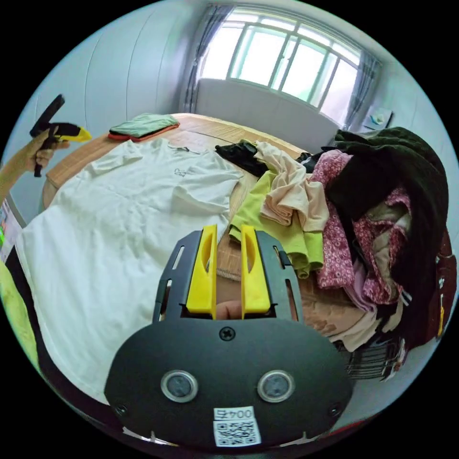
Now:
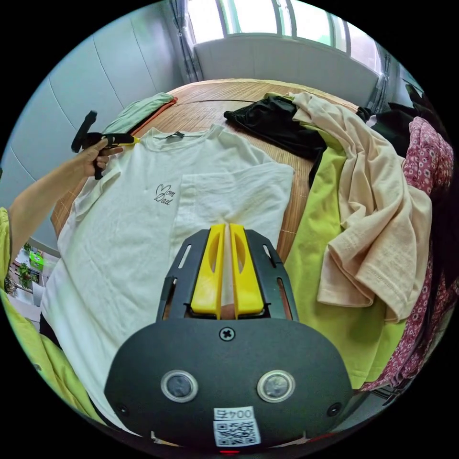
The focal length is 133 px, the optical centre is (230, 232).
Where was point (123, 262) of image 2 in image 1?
[154, 196]
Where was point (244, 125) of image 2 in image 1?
[226, 155]
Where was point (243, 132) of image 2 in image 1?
[225, 159]
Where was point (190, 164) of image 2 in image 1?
[197, 165]
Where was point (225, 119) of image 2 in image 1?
[215, 149]
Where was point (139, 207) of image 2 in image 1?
[166, 176]
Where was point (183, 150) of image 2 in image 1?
[192, 159]
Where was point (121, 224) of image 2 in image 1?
[151, 181]
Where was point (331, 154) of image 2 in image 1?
[269, 172]
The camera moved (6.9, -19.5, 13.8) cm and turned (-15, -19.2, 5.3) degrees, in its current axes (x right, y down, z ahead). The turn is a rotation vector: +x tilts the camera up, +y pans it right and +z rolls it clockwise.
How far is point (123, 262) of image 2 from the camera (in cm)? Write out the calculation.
In image 1: (154, 196)
Lens distortion: too large to triangulate
Estimated depth ≈ 16.1 cm
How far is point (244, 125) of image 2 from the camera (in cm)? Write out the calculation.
In image 1: (226, 155)
Lens distortion: too large to triangulate
Estimated depth ≈ 25.8 cm
